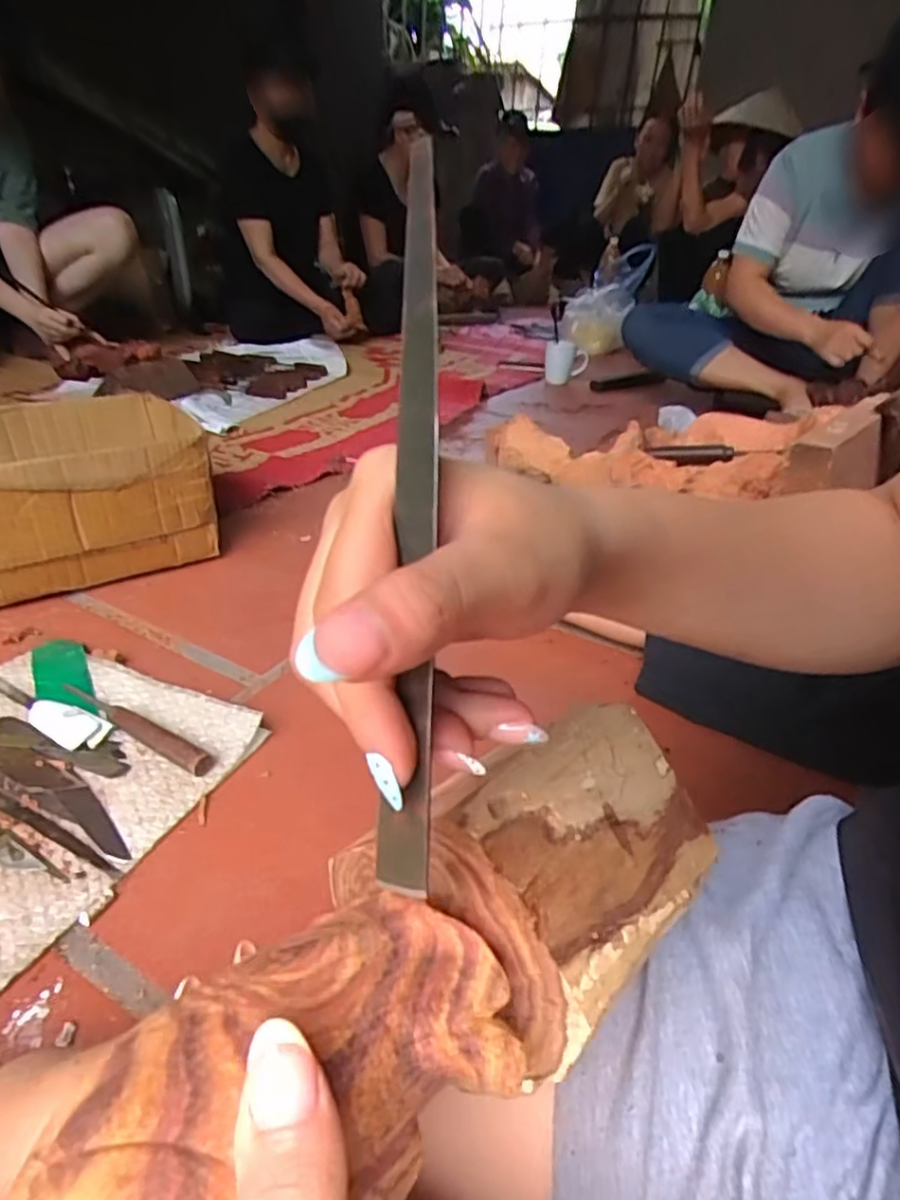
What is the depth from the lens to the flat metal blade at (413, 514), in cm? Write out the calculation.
Edges: (422, 137), (403, 895)
True size across the line of sight ≈ 19.3 cm
Apparent size = √((422 - 403)² + (895 - 137)²) = 758 px
Focal length ≈ 650 px
Depth = focal length · true size / apparent size = 650 · 19.3 / 758 = 16.6 cm
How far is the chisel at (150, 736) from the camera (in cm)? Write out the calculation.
Edges: (66, 685), (210, 769)
True size across the line of sight ≈ 14.0 cm
Apparent size = √((210 - 66)² + (769 - 685)²) = 167 px
Depth = focal length · true size / apparent size = 650 · 14.0 / 167 = 54.5 cm
